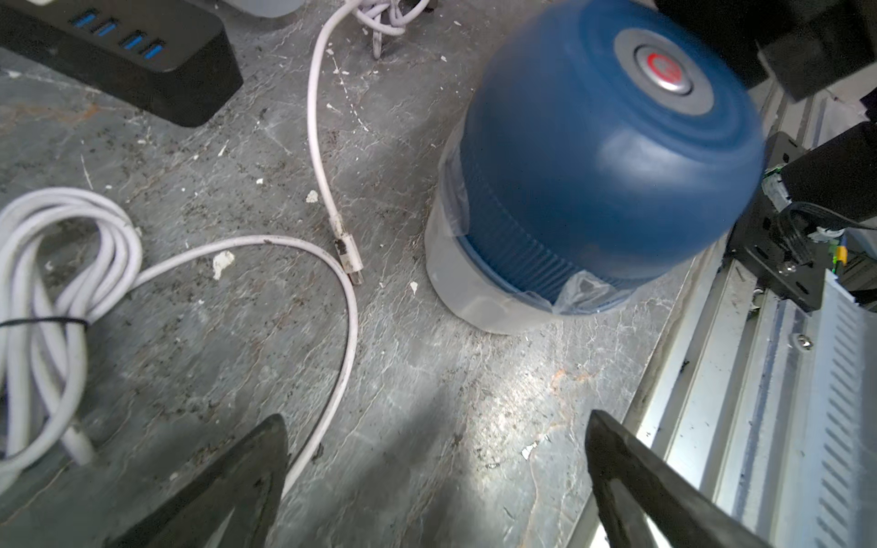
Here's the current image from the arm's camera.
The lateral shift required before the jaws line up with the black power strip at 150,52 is 13.3 centimeters left.
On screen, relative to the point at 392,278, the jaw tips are lower.
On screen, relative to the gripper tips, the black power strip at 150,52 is higher.
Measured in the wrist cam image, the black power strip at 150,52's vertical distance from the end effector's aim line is 10.5 centimeters up.
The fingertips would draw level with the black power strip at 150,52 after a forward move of 10.6 centimeters.
